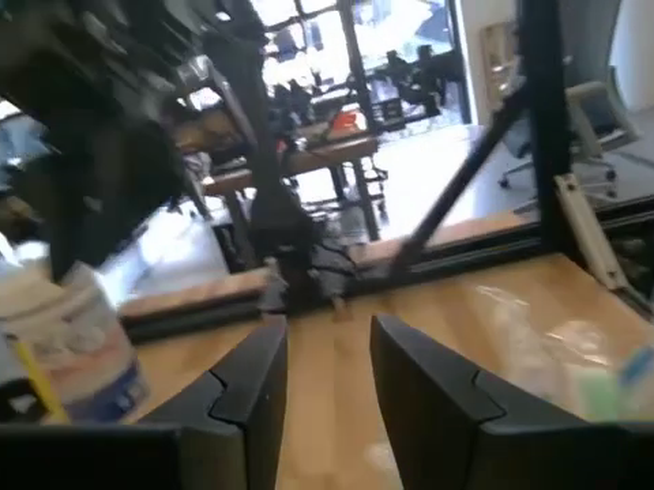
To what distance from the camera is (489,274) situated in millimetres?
613

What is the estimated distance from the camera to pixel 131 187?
238mm

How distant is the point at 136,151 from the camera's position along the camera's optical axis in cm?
23.7

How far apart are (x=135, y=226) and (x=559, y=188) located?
0.522m

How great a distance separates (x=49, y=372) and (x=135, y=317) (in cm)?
30.5

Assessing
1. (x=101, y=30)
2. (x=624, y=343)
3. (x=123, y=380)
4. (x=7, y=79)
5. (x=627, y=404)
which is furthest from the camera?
(x=123, y=380)

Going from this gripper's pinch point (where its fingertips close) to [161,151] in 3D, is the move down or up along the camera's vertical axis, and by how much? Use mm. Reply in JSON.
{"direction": "up", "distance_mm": 74}

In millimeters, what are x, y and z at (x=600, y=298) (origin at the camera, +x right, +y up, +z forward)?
(301, -60, 508)

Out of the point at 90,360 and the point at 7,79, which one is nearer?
the point at 7,79

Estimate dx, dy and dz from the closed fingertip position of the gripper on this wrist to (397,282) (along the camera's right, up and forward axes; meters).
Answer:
(0.097, -0.033, 0.526)

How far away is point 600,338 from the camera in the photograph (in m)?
0.452

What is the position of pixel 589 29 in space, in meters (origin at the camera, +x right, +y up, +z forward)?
(1.192, 0.986, 2.102)

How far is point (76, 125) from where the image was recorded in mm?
244

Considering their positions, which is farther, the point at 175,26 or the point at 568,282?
the point at 568,282

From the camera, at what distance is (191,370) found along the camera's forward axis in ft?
1.884

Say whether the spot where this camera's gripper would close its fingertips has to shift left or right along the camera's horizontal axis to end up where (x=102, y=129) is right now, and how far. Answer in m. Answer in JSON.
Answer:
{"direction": "left", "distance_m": 0.126}

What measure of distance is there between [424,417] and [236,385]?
0.033 metres

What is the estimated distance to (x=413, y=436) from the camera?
0.266ft

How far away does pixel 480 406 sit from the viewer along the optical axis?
64 millimetres

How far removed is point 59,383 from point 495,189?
10.220 ft

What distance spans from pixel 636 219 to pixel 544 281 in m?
0.167

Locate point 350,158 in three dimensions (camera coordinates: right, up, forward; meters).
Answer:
(0.094, 0.358, 1.844)

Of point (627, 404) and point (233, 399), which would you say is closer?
point (233, 399)

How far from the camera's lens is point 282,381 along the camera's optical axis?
0.089m

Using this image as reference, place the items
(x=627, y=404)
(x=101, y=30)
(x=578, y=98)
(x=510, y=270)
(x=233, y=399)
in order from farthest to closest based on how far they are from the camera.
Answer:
(x=578, y=98) > (x=510, y=270) > (x=627, y=404) > (x=101, y=30) > (x=233, y=399)

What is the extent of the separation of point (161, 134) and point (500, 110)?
44.3cm

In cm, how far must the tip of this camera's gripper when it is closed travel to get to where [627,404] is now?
36.4
